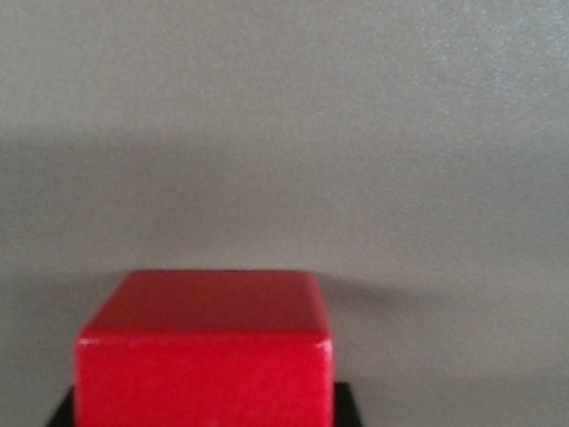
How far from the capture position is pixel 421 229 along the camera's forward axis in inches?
6.74

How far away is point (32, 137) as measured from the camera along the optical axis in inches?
6.35

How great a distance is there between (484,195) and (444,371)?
4.8 centimetres

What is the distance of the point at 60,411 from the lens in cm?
14.5

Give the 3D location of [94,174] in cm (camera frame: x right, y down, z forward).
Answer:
(-4.9, -1.0, 16.4)

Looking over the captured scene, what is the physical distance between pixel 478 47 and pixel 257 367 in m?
0.098

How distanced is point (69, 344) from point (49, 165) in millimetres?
48

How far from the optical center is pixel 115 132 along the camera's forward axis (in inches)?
6.39

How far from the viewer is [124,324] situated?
12.9 centimetres

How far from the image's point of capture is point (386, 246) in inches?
6.75

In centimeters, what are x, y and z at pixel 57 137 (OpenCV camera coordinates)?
(-5.8, -1.9, 16.2)

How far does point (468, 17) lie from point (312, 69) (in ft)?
0.136

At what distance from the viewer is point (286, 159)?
0.166 meters

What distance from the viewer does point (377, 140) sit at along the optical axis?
0.167 m

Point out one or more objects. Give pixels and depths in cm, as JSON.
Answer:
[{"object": "red block", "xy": [204, 379], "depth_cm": 12.6}]
